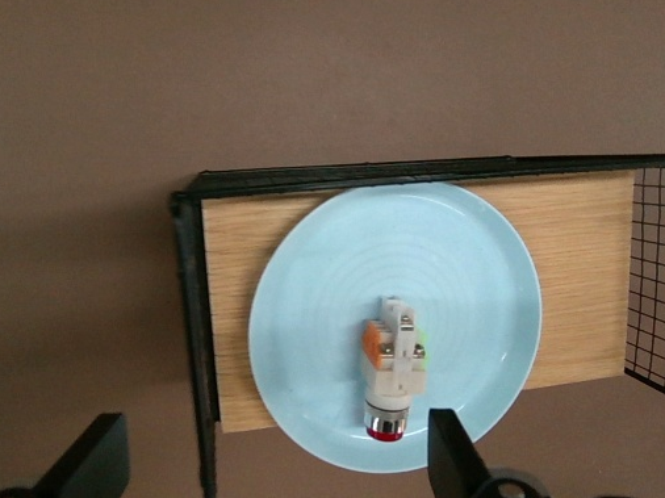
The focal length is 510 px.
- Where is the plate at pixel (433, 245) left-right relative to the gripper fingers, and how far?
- 85 millimetres right
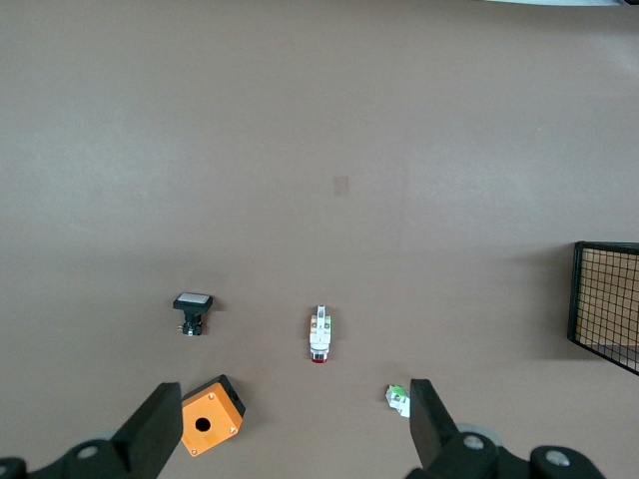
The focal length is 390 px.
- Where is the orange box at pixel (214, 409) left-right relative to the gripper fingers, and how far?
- 144 millimetres left
